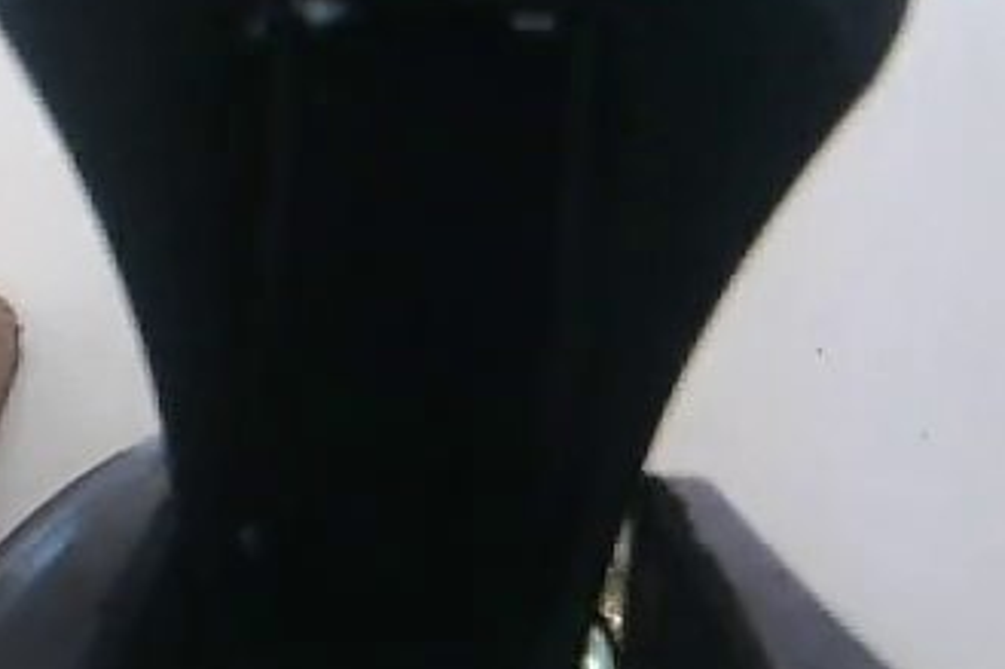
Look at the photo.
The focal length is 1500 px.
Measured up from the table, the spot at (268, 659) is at 182 millimetres.
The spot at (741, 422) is 0 millimetres above the table.
